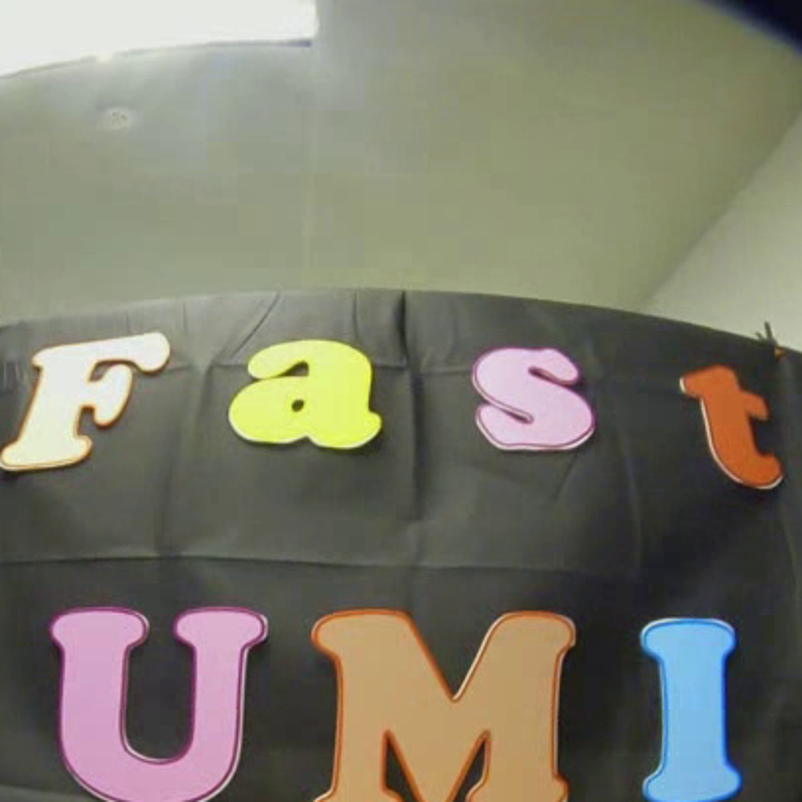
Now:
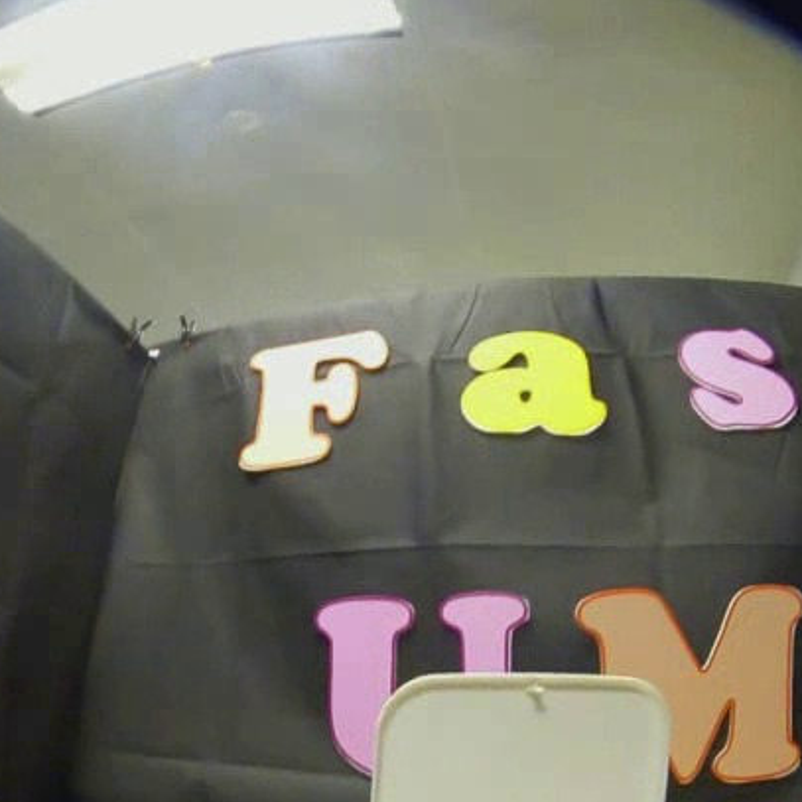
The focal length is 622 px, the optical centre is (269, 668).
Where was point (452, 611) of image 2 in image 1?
[187, 626]
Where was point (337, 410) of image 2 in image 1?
[105, 412]
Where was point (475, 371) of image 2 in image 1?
[252, 378]
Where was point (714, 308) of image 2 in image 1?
[525, 327]
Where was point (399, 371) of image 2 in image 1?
[176, 374]
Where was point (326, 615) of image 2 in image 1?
[61, 625]
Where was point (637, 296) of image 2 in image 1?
[444, 310]
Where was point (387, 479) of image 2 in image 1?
[142, 486]
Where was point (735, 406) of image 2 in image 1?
[525, 426]
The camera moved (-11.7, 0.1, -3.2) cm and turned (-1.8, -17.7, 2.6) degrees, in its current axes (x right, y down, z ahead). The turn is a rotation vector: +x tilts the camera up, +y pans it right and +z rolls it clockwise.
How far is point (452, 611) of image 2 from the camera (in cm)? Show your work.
Match in image 1: (187, 626)
Lens distortion: too large to triangulate
Depth by eye ≈ 81.0 cm
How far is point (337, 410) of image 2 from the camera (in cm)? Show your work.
Match in image 1: (105, 412)
Lens distortion: too large to triangulate
Depth by eye ≈ 94.3 cm
